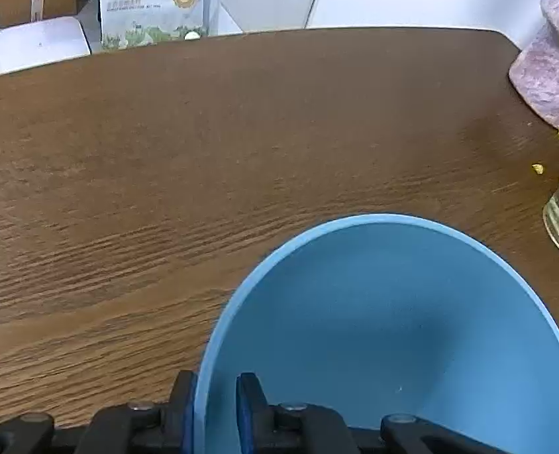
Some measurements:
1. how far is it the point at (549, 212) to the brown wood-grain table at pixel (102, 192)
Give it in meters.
0.359 meters
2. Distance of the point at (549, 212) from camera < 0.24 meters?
no
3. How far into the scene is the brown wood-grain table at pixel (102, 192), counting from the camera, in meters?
0.295 meters
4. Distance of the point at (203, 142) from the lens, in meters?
0.339 meters
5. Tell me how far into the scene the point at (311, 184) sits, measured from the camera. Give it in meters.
0.341 meters
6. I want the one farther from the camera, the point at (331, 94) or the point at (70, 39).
the point at (70, 39)
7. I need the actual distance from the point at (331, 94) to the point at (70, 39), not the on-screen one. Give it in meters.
1.383 meters
